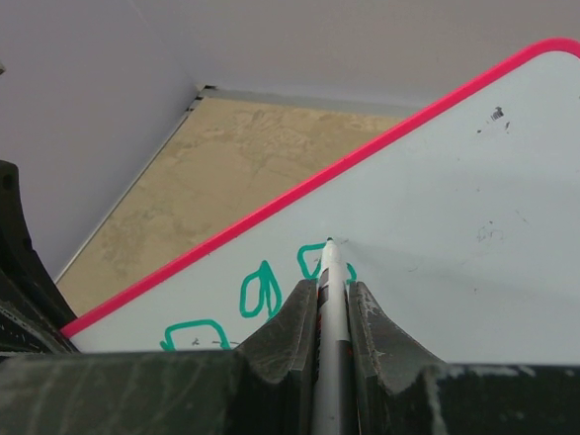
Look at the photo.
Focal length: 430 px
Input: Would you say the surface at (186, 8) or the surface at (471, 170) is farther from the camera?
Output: The surface at (186, 8)
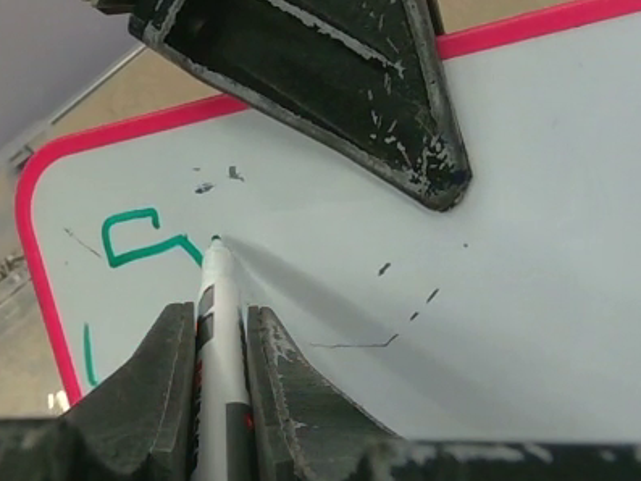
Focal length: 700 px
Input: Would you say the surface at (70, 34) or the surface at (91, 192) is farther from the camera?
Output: The surface at (70, 34)
